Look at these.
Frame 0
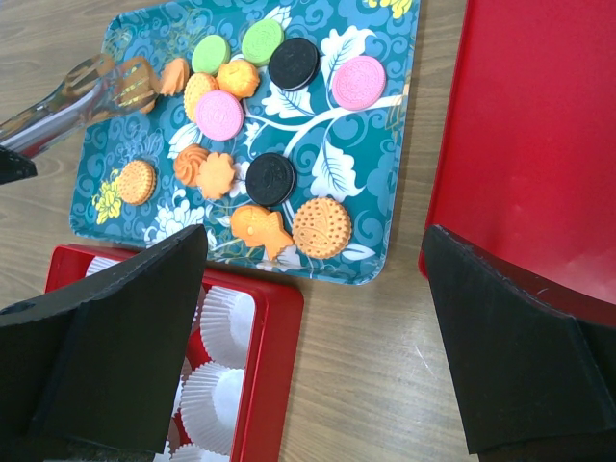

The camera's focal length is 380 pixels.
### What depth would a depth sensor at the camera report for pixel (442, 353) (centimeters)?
25.7 cm

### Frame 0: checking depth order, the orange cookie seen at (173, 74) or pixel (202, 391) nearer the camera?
Pixel (202, 391)

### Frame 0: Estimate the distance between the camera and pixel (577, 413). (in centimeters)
6.6 cm

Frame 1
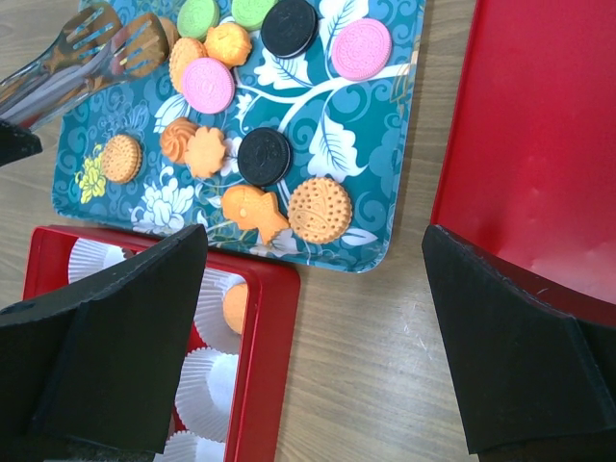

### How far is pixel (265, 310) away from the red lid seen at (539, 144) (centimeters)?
19.9 cm

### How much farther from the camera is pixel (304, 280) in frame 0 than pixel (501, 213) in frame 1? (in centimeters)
7.6 cm

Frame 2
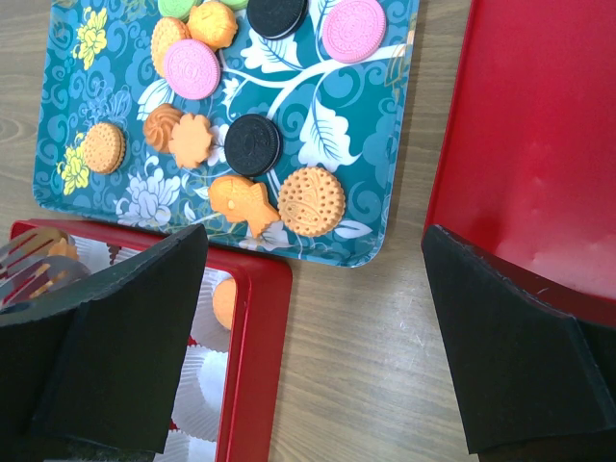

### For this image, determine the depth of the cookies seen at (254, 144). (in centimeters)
27.3 cm

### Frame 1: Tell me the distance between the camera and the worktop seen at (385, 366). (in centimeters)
25.8 cm

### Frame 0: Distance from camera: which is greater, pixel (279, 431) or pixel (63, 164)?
Pixel (63, 164)

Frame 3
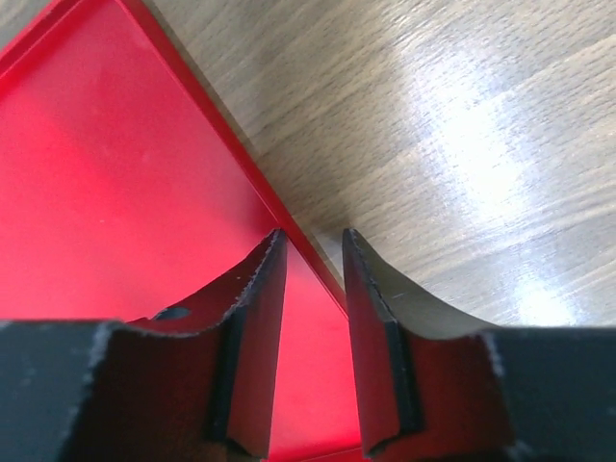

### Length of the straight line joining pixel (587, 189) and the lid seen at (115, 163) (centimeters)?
18.0 cm

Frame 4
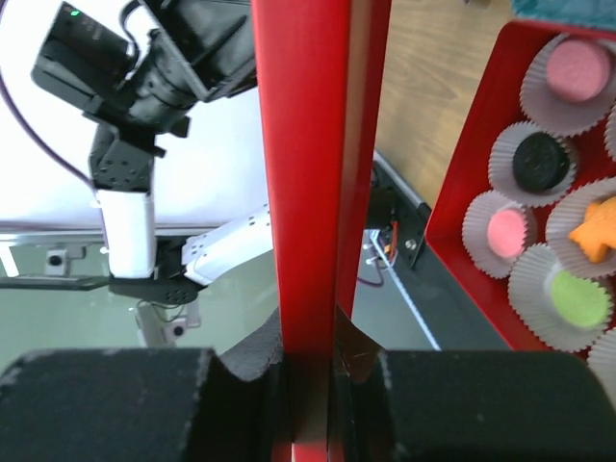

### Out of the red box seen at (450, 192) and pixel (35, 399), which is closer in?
Pixel (35, 399)

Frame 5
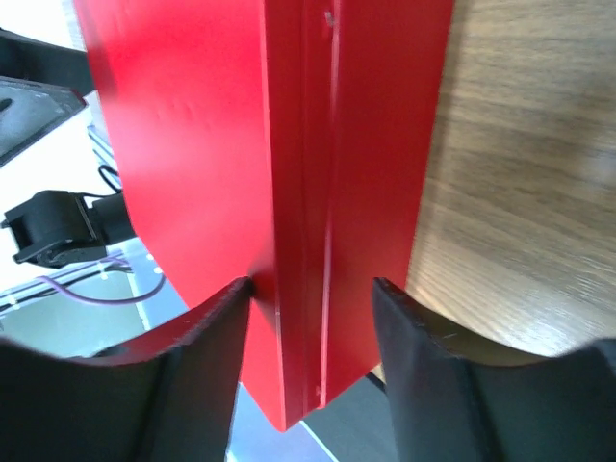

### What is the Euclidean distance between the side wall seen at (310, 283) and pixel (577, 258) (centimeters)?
9.6 cm

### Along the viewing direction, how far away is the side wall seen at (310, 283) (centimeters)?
14.0 cm

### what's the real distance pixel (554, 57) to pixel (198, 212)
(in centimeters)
14.7 cm

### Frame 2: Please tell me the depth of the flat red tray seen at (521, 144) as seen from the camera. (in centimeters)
21.7 cm

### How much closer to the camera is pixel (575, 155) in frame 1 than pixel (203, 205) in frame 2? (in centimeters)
9.1 cm

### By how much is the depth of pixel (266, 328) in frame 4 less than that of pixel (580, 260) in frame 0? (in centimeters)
14.9 cm

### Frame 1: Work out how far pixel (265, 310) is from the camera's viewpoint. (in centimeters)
24.8 cm

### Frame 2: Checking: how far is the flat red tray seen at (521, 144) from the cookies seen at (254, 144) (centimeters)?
17.3 cm

